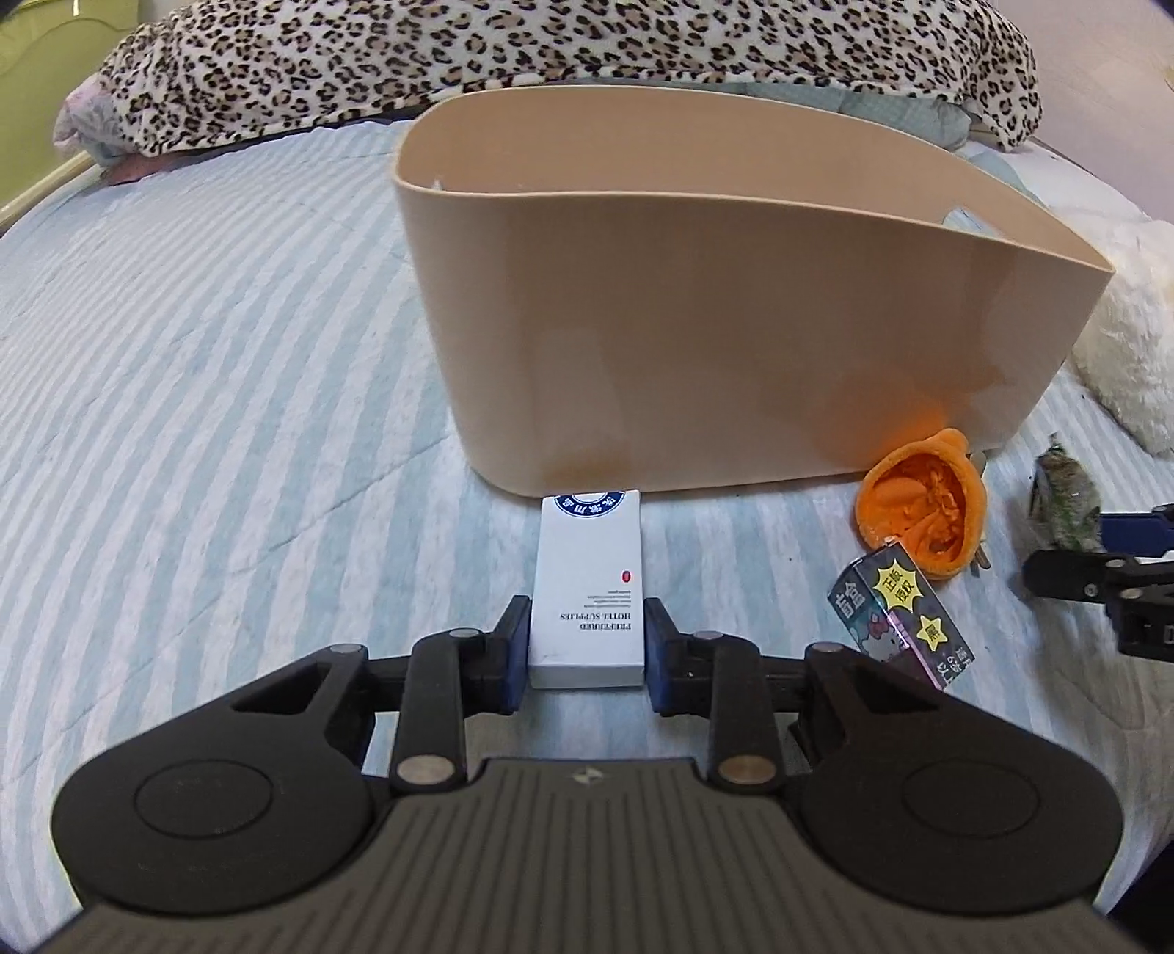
Is the white box at (588, 577) narrow enough for the jaws at an opening of 5.8 centimeters? Yes or no? Yes
With respect to the orange plush toy at (923, 498), what is the relative position of the beige bin at (670, 289) along the camera's left/right, up/down and forward/back axes? Left by 10.8 centimeters, up by 5.3 centimeters, back by 5.6 centimeters
Getting the orange plush toy to the white box at (588, 577) means moving it which way on screen, right or left? Left
To reach the beige bin at (670, 289), which vertical direction in the picture must the white box at (588, 577) travel? Up
